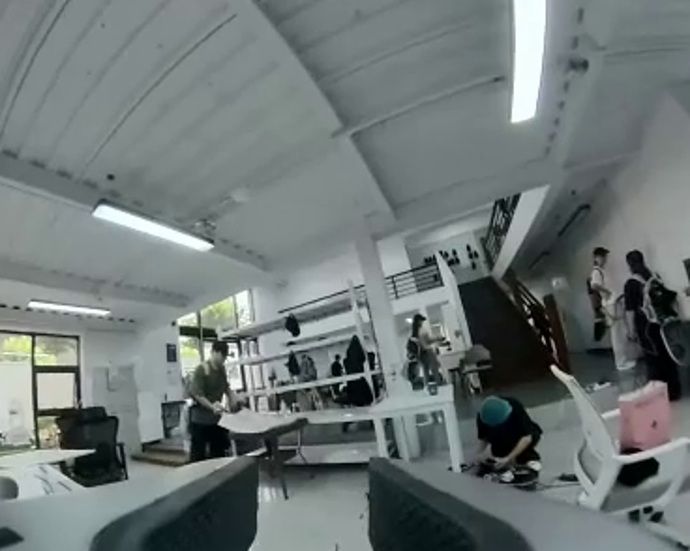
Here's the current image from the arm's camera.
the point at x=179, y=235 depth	2.34m
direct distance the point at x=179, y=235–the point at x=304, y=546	2.68m
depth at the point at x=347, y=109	2.13m
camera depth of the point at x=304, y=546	1.26m
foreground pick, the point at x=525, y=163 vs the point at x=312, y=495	The point at x=312, y=495
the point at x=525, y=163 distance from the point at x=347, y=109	2.39m
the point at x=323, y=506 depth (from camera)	1.80m
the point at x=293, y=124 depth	2.12m
